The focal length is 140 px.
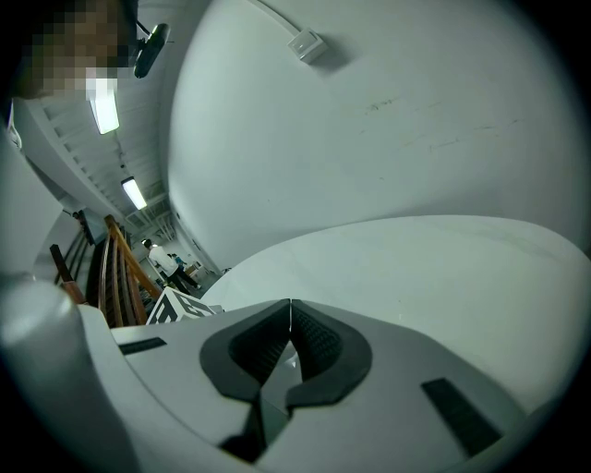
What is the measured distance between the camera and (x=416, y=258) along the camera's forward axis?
23.1 centimetres

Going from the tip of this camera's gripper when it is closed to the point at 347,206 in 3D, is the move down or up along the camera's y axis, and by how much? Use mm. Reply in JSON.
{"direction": "up", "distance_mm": 149}

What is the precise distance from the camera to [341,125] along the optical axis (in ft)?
1.125

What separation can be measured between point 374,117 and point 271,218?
63.5cm

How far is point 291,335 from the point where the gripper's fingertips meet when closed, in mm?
31

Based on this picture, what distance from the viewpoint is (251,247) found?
1104 millimetres

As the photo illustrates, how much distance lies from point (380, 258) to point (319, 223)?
0.332 m

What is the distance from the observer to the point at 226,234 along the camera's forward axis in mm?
1297

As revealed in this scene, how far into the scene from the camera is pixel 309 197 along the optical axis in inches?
21.63

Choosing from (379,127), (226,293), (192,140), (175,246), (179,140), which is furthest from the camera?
(175,246)

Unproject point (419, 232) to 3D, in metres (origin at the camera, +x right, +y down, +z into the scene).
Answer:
(0.312, -0.002, 0.279)

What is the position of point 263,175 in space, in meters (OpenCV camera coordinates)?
(-0.144, -0.275, 0.625)

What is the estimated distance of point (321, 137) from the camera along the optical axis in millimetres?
394

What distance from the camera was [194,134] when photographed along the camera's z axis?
2.523ft

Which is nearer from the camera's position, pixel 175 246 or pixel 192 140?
pixel 192 140

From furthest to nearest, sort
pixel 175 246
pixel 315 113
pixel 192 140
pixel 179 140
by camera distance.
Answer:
pixel 175 246 → pixel 179 140 → pixel 192 140 → pixel 315 113

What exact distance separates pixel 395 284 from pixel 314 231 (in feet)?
1.439

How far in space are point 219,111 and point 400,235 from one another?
3.147 ft

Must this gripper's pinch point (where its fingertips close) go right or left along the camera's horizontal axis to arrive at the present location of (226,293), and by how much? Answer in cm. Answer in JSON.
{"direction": "left", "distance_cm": 26.3}

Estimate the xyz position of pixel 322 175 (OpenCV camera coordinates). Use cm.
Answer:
(10.1, -20.6, 46.8)

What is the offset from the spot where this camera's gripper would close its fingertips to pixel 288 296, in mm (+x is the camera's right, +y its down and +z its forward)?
(-7, 106, 229)

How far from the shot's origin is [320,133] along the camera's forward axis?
15.32 inches

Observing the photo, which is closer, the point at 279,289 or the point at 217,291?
the point at 279,289

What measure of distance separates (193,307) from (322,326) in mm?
144

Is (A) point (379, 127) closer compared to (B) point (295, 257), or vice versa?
(A) point (379, 127)

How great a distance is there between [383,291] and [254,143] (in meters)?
0.695

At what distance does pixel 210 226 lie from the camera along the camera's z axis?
1.514m
